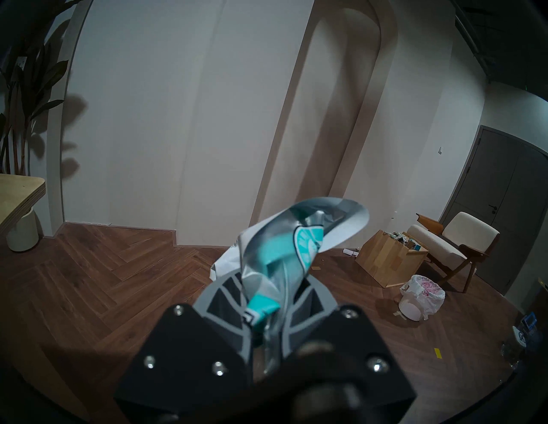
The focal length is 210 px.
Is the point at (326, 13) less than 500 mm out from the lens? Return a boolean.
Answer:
False
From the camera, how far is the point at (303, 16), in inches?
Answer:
41.6 in.
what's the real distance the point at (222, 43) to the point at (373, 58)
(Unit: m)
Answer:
About 1.310 m apart.
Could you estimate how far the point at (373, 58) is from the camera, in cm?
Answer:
153.9 cm.
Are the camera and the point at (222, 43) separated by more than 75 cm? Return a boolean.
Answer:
True
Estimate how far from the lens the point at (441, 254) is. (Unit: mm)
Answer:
The point at (441, 254) sits about 1738 mm away.
